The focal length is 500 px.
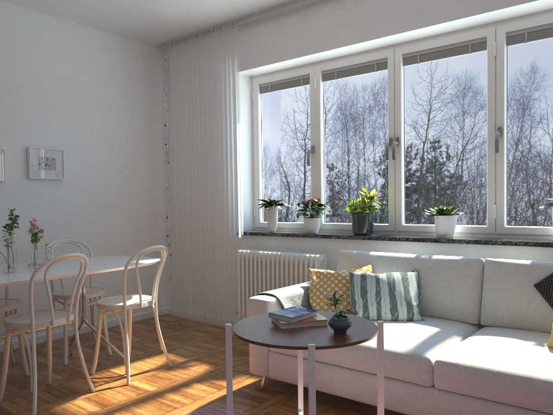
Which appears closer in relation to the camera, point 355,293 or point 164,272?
point 355,293

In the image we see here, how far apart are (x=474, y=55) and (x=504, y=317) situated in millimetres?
1901

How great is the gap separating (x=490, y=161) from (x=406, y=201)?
707 millimetres

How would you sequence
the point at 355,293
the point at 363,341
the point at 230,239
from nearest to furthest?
the point at 363,341 → the point at 355,293 → the point at 230,239

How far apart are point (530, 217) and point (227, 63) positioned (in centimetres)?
291

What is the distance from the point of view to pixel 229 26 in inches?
184

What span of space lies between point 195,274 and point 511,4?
3540 millimetres

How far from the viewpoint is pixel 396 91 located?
3.98 metres

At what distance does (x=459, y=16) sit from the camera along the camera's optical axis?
346cm

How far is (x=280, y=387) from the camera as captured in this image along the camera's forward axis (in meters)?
3.22

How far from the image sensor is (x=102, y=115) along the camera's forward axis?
4.87 metres

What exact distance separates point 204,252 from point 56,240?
1.37 meters

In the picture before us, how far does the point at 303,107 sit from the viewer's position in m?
4.60

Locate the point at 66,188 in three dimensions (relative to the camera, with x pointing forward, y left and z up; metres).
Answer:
(4.57, 1.94, 0.18)

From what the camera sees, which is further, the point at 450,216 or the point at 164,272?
the point at 164,272

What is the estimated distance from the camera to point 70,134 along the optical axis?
181 inches

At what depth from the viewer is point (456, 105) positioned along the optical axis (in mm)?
3731

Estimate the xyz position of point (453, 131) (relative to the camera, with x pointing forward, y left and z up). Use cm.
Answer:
(375, -132, 57)

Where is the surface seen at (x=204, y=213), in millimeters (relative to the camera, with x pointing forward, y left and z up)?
(4952, 719, -59)

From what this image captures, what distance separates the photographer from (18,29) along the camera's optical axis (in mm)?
4255

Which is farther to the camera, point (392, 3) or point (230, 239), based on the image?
point (230, 239)

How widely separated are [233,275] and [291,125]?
152 cm

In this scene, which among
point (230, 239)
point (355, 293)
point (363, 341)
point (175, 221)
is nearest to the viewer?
point (363, 341)
